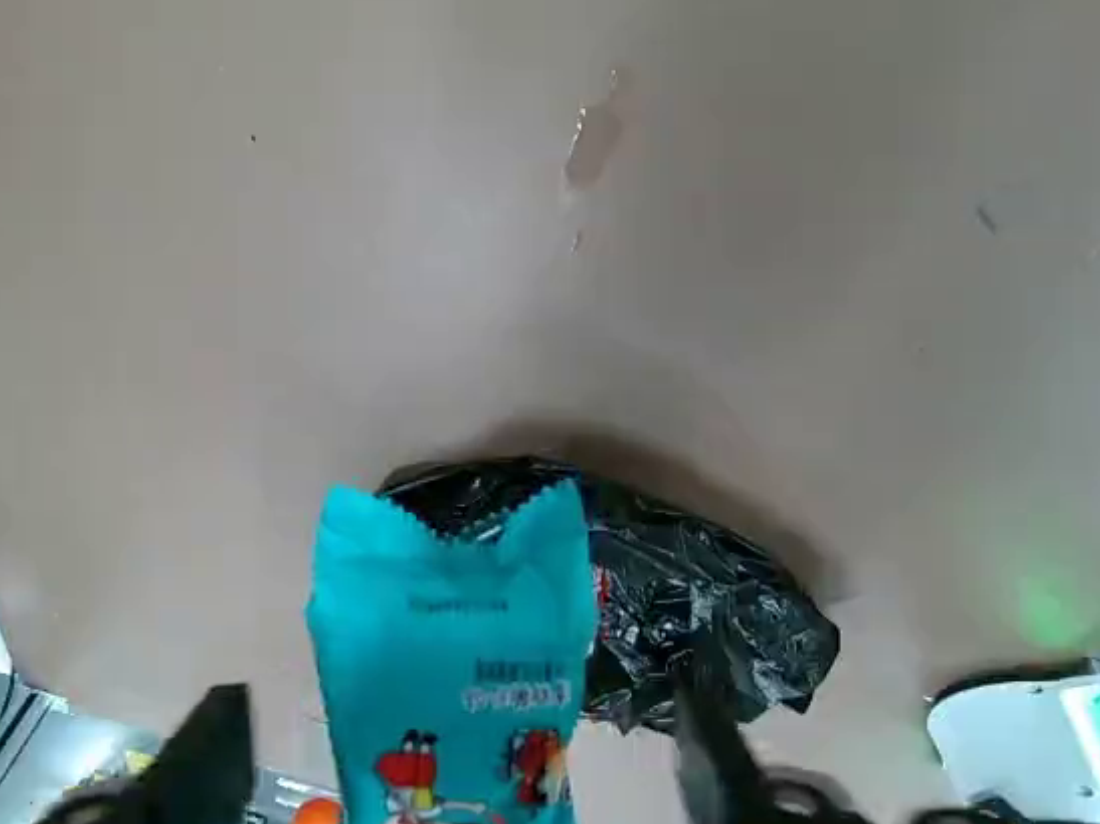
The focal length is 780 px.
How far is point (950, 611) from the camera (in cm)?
60.9
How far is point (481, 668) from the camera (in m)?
0.21
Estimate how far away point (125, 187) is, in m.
0.48
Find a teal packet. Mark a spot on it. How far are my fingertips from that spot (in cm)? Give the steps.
Where the fingertips would meet: at (473, 692), depth ≈ 15.6 cm
Teal packet: at (453, 642), depth ≈ 20.9 cm
Forward = object depth - fingertip depth = 20.9 - 15.6 = 5.3 cm
Right of the fingertips ≈ -0.8 cm
Down from the fingertips ≈ 0.5 cm
Total distance = √(forward² + right² + down²) = √(5.3² + (-0.8)² + 0.5²) = 5.4 cm
